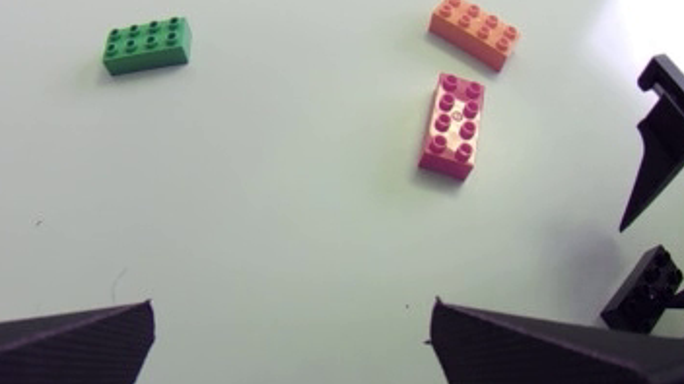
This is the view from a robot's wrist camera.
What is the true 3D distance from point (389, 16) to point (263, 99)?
The direct distance between point (389, 16) and point (263, 99) works out to 12.2 cm.
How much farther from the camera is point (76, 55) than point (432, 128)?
Point (76, 55) sits deeper in the scene than point (432, 128), by 4.4 cm.
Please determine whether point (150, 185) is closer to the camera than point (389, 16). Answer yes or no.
Yes
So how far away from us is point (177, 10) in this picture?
The camera is separated from point (177, 10) by 32.0 cm.
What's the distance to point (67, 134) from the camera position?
From where the picture was taken, point (67, 134) is about 27.0 cm away.
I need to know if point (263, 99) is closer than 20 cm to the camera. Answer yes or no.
No
